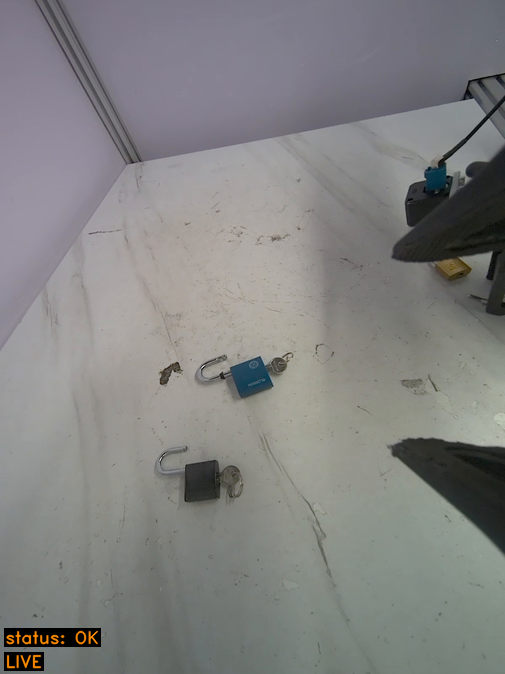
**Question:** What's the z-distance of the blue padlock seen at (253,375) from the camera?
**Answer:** roughly 29.8 cm

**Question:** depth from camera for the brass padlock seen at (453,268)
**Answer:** roughly 32.8 cm

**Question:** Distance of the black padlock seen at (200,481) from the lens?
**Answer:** roughly 25.2 cm

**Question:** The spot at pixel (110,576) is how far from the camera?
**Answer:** roughly 23.3 cm

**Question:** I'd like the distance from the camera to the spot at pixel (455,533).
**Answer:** roughly 20.7 cm

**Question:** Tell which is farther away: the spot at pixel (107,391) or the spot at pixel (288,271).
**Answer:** the spot at pixel (288,271)

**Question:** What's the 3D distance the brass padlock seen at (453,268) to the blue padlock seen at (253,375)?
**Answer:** roughly 24.5 cm

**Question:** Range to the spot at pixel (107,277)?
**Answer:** roughly 47.1 cm

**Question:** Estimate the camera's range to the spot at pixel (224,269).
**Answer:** roughly 42.3 cm

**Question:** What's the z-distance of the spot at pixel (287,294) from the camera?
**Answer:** roughly 37.2 cm

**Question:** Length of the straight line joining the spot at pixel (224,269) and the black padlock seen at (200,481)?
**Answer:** roughly 28.6 cm

